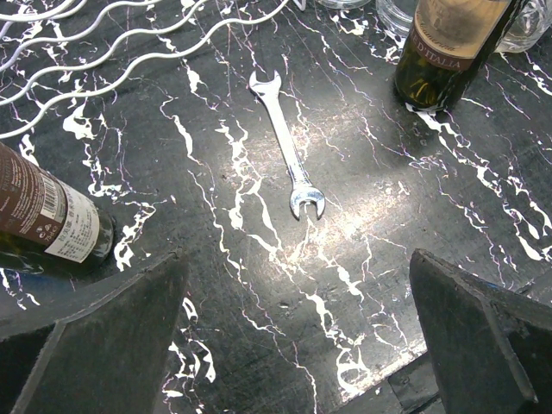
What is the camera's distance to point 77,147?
38.5 cm

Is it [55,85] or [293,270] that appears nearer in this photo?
[293,270]

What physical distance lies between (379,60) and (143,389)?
0.389 meters

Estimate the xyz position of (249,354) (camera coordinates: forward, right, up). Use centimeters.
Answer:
(31.3, -2.1, -12.4)

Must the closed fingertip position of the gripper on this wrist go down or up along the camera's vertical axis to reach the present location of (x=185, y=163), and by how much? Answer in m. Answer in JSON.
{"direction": "up", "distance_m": 0.062}

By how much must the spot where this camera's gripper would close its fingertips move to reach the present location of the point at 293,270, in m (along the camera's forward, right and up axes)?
(0.184, 0.007, -0.037)

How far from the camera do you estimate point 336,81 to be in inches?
15.49

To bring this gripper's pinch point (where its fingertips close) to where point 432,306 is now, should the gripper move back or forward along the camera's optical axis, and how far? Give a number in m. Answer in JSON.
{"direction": "back", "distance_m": 0.029}

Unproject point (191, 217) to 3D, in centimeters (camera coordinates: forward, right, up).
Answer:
(35.4, -7.8, -1.0)

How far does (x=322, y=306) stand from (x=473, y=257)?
0.146 meters

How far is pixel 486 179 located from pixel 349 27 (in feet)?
0.739

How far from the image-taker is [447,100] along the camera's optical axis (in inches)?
13.87

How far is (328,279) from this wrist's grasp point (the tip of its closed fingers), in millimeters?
188

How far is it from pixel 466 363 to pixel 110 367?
91mm

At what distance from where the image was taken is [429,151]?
0.361 meters

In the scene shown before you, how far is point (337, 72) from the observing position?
397 millimetres

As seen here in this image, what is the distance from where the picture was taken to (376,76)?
15.47 inches

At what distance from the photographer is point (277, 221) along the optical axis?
0.348 metres

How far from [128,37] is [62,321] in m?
0.424

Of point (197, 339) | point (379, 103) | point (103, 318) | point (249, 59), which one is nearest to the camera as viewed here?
point (103, 318)

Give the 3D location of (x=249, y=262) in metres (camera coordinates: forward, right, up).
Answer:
(0.337, -0.023, -0.050)

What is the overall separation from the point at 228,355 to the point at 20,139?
11.85 inches

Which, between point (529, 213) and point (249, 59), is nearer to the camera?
point (529, 213)

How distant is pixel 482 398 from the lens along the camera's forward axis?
8.5 cm

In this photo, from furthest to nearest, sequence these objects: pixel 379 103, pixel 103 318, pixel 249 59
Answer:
pixel 249 59
pixel 379 103
pixel 103 318

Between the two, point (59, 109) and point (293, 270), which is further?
point (59, 109)

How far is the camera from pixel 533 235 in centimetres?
32.8
